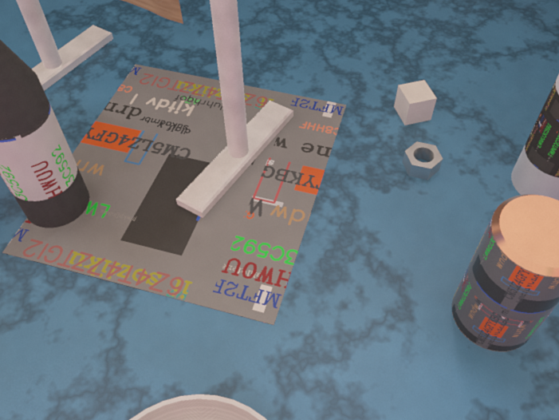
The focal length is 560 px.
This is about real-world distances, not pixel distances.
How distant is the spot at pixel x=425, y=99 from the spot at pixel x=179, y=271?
about 0.303 m
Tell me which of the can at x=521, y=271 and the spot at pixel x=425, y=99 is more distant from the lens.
the spot at pixel x=425, y=99
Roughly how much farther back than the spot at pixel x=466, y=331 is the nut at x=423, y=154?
about 0.121 m
